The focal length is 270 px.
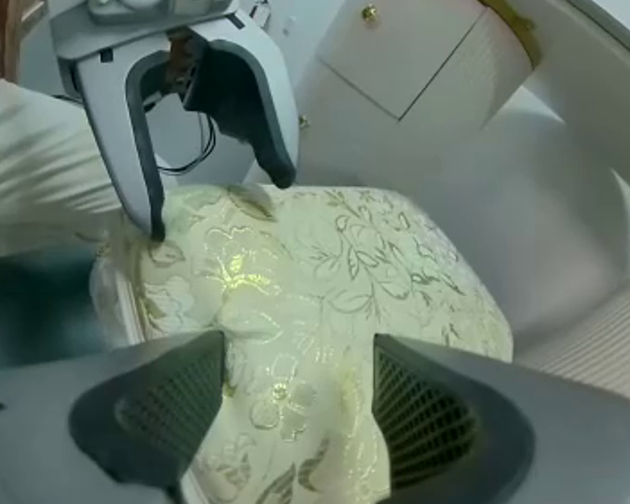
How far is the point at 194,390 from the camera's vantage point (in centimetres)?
9.7

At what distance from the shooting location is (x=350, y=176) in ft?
1.672

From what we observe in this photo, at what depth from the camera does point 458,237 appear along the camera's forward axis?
2.714ft

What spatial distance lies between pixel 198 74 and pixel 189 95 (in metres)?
0.022

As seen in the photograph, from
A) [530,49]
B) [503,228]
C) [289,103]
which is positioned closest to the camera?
[289,103]

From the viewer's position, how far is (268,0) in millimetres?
1442

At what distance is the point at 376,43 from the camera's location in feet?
1.149

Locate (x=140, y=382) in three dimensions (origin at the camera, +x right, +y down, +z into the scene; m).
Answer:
(-0.049, 0.039, 0.067)

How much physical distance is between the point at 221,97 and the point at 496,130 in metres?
0.852

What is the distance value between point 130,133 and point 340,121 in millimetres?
421

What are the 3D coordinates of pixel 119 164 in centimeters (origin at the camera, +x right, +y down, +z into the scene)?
(-8.5, -3.6, 9.7)

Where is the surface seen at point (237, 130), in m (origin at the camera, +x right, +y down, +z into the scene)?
(-0.054, -0.084, 0.170)

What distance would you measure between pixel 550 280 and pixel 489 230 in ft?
0.757

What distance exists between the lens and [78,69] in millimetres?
81

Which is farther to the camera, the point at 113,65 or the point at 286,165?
the point at 286,165

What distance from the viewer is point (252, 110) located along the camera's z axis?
152mm

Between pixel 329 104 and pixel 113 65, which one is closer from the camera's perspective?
pixel 113 65

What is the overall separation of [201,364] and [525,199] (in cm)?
87.6

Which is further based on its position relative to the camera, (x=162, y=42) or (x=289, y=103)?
(x=289, y=103)

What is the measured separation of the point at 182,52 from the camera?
5.14 inches

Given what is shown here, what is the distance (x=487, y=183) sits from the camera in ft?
2.409

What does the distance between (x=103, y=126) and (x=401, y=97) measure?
429mm

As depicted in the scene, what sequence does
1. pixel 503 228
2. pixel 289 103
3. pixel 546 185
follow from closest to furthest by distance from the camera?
pixel 289 103 < pixel 546 185 < pixel 503 228
